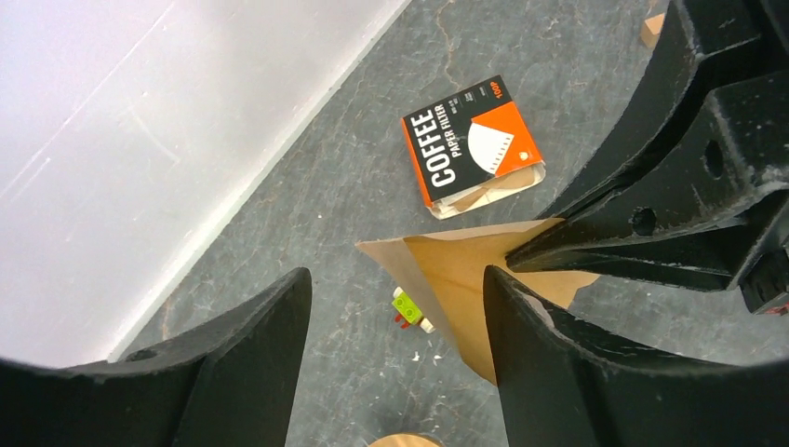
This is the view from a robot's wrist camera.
Moving straight along its axis, the tool tip reaches the level of the orange-and-black filter box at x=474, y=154 after 27.7 centimetres.
For the fingers to line up with the orange-and-black filter box, the hand should shift 8.9 centimetres right.
